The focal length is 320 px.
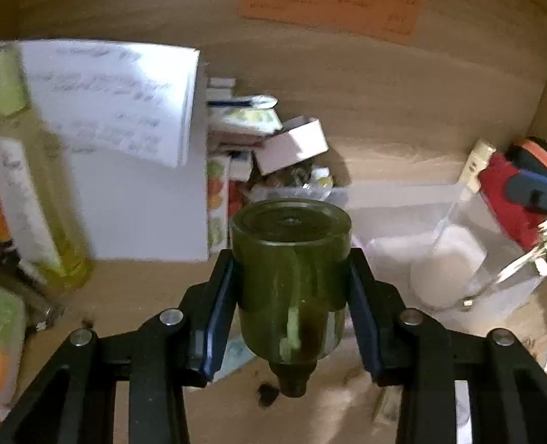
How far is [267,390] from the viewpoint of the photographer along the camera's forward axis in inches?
8.66

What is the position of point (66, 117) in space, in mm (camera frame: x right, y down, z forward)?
(-138, -63, 167)

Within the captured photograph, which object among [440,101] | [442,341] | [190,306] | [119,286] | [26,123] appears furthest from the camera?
[440,101]

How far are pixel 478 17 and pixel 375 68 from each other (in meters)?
0.173

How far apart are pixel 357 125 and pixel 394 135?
0.061 m

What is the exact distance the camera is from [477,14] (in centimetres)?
27.7

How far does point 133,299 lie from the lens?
264 millimetres

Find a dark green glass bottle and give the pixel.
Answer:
(290, 272)

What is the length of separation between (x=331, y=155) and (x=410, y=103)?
5.01 inches

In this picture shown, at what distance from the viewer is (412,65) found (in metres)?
0.325

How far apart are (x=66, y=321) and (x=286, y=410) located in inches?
7.86

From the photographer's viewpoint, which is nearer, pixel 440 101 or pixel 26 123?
pixel 26 123

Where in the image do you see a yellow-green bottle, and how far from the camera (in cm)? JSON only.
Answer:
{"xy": [38, 184], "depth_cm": 18.4}

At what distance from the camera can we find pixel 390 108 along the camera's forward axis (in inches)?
14.22

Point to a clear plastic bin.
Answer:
[400, 220]

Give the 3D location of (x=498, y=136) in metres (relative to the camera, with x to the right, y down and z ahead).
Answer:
(0.378, -0.132, 0.416)

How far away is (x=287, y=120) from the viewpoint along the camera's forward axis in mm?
355

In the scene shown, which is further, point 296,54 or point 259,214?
point 296,54

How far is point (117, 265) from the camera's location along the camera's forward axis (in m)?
0.287

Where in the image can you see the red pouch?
(505,195)

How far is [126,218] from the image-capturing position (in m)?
0.263
